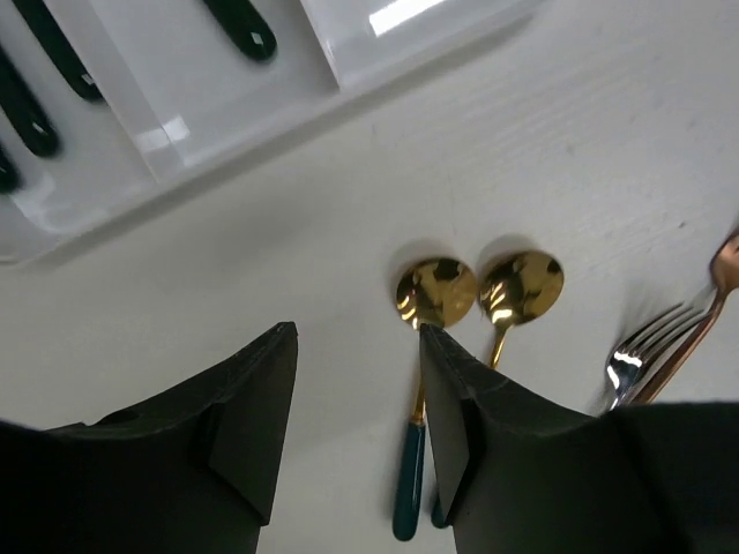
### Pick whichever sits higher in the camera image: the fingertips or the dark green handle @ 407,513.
the fingertips

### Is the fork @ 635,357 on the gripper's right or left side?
right

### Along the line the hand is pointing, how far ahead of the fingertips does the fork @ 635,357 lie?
4.3 cm

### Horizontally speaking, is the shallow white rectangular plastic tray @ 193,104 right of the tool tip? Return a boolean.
false

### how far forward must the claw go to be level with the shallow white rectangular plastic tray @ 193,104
10.2 cm

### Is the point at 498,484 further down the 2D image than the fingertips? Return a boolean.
true

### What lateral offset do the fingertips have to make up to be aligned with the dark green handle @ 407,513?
2.6 cm to the right

